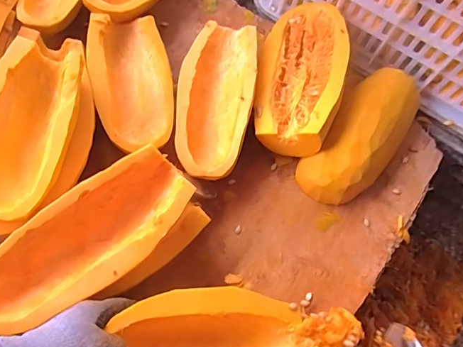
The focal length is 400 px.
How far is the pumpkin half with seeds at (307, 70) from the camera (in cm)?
55.0
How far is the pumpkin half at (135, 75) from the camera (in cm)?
53.5
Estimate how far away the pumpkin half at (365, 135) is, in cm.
53.7
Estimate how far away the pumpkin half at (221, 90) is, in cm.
54.3
